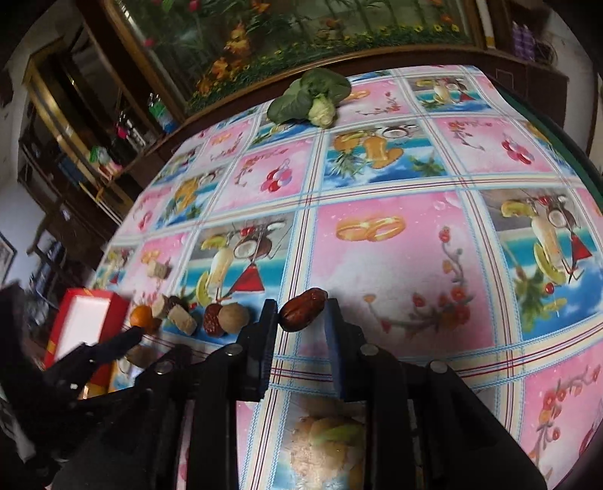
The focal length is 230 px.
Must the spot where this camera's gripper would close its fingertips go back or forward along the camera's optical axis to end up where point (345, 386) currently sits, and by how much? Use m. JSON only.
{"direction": "back", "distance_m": 0.064}

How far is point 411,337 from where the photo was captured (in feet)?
0.380

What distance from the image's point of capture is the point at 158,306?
0.194 m

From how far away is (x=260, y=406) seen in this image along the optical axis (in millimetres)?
121

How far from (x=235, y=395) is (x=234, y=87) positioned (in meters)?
1.374

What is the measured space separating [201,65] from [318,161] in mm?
1302

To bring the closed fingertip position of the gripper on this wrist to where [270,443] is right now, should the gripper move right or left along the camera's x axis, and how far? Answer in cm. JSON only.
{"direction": "left", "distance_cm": 1.8}

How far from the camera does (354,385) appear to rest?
0.066 meters

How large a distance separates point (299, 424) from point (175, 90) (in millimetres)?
1633

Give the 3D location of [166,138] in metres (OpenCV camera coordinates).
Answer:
(-0.843, -0.699, 1.178)

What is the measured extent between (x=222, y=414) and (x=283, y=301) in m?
0.115

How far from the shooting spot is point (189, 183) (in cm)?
37.5

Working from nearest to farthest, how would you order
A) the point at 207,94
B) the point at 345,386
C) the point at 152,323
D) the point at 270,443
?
1. the point at 345,386
2. the point at 270,443
3. the point at 152,323
4. the point at 207,94

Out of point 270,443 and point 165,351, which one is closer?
point 270,443

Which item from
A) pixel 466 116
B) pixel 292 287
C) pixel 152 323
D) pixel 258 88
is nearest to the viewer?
pixel 292 287

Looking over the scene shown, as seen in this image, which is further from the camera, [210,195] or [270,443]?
[210,195]

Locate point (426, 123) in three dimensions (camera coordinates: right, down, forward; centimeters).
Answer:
(16.2, -15.8, 23.1)

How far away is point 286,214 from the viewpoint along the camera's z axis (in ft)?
0.709

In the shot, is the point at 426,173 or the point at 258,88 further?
the point at 258,88

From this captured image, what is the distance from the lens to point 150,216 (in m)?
0.369

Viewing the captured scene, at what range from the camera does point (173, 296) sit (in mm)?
197

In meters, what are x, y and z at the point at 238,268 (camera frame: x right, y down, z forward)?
(-0.054, 0.017, 0.200)

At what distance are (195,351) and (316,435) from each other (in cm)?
11.6

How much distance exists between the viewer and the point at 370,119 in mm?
278

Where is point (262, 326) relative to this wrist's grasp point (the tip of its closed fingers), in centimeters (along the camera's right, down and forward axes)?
(-1.7, -0.3, -3.5)

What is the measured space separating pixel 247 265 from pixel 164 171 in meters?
0.460

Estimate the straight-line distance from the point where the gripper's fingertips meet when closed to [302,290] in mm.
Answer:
34
